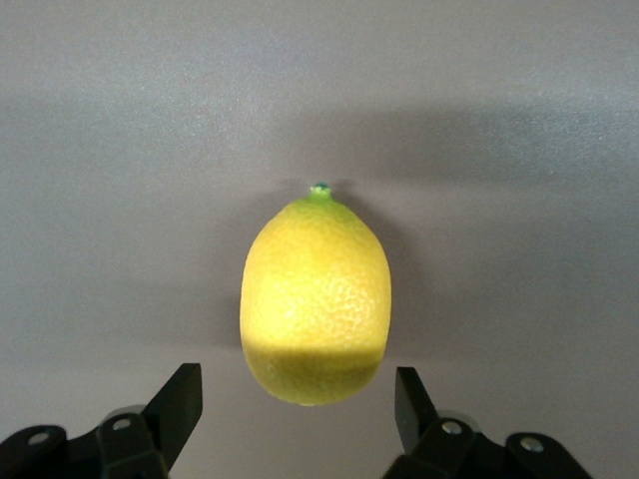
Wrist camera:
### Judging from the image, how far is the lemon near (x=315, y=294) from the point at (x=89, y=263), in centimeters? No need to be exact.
About 13 cm

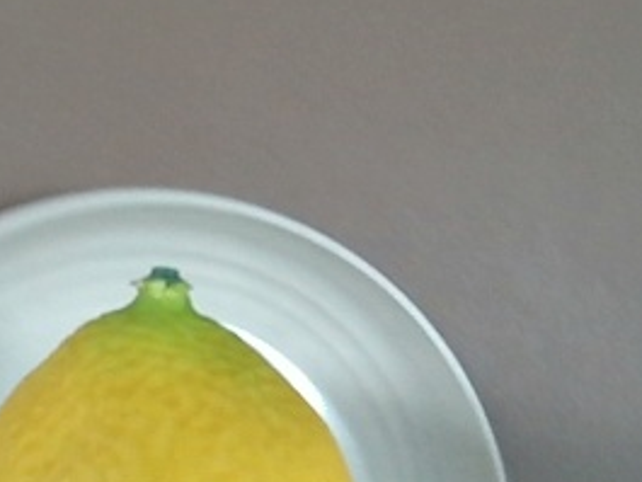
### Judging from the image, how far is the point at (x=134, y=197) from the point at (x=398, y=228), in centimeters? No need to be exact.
About 8 cm

